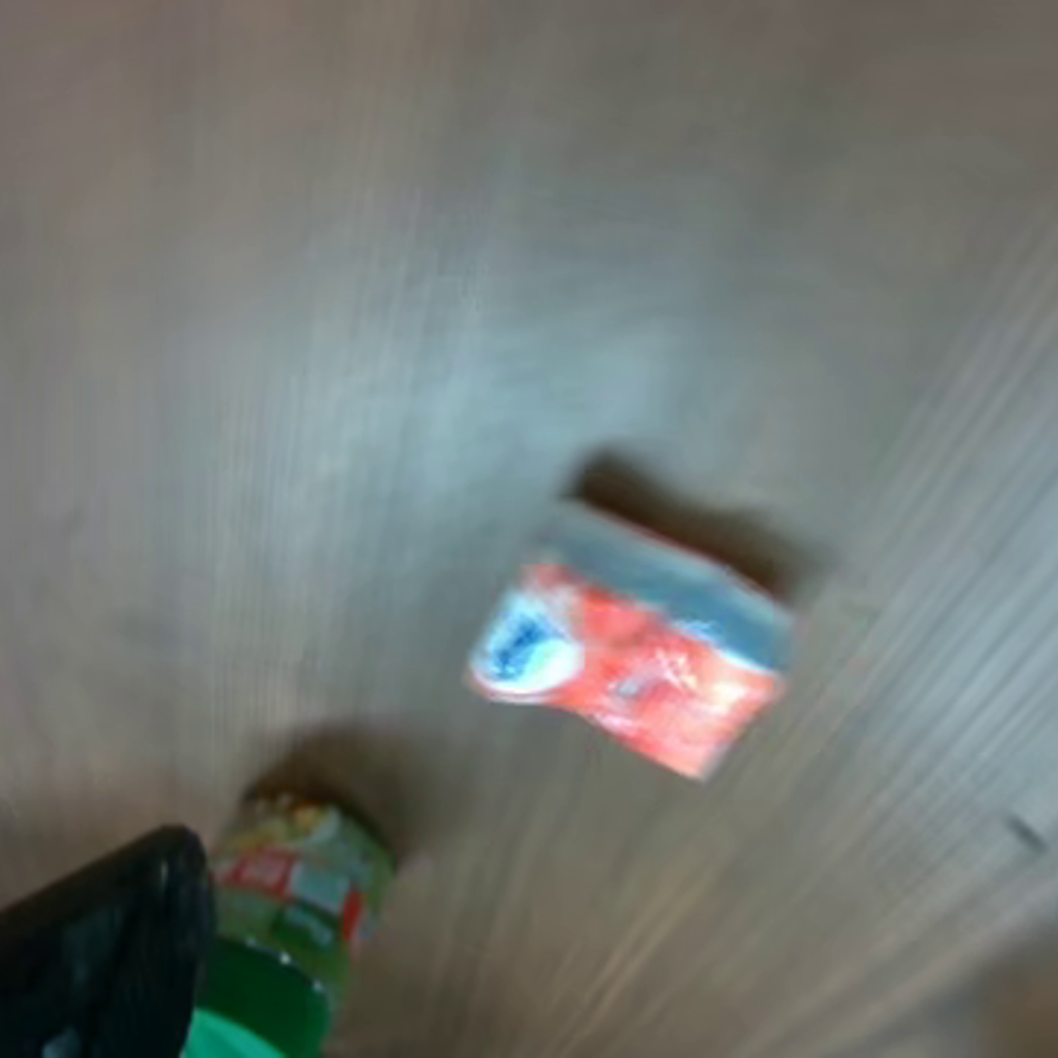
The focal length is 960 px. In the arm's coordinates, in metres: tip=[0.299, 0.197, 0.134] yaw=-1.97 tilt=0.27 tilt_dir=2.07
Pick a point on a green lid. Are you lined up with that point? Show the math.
Green lid: pixel (263, 1009)
Spot straight below the gripper: (785, 300)
Error right in the picture ≈ -0.140 m
Error up in the picture ≈ -0.211 m
Picture right, in the arm's axes = (cos(yaw), sin(yaw)) = (cos(-1.97), sin(-1.97)) = (-0.389, -0.921)
Picture up, in the arm's axes = (-sin(yaw), cos(yaw)) = (0.921, -0.389)
Move = error right × picture right + error up × picture up = -0.140 × (-0.389, -0.921) + (-0.211) × (0.921, -0.389) = (-0.140, 0.211) m
New position = tip + move = (0.299, 0.197) + (-0.140, 0.211) = (0.159, 0.408) m
Distance to move = √((-0.140)² + 0.211²) = 0.253 m
Lined up (within 0.02 m)? 0.253 ≥ 0.02, so no
